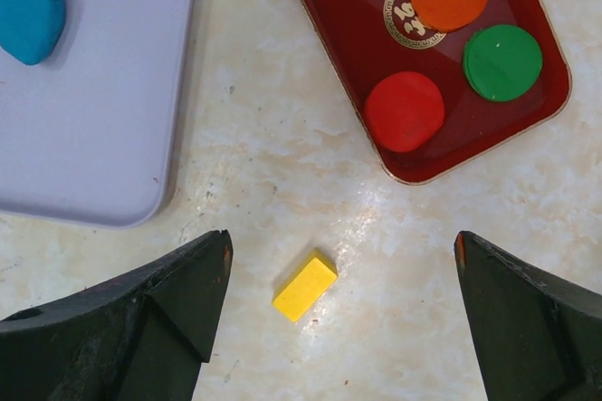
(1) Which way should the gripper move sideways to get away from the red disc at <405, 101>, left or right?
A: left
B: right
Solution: A: left
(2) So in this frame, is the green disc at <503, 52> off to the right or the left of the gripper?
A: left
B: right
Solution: B: right
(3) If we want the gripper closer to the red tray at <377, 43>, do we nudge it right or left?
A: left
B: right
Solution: B: right
